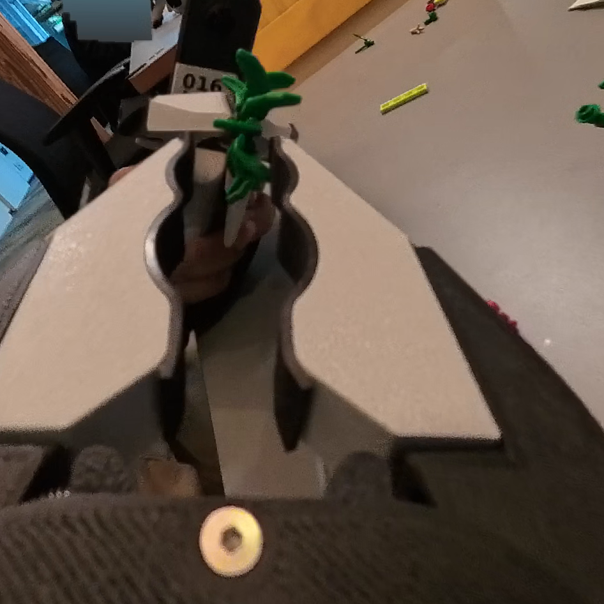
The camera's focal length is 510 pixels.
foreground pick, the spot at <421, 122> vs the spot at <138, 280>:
The spot at <138, 280>
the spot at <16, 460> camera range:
6.2 cm
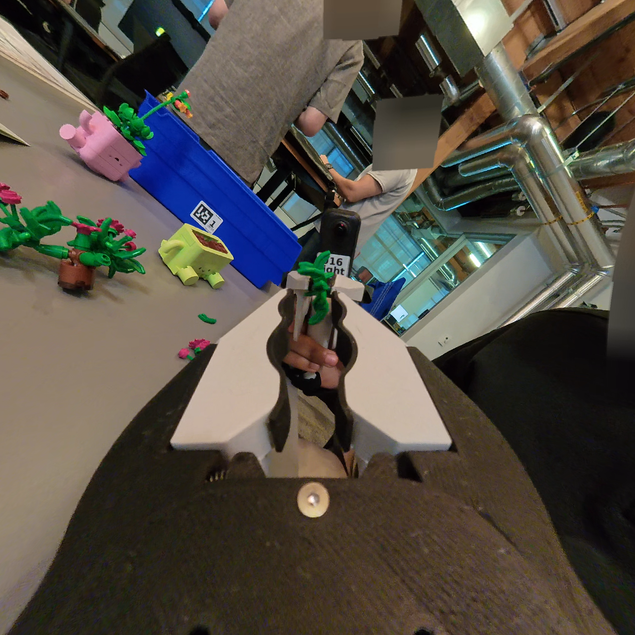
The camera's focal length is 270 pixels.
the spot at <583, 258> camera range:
253.2 cm
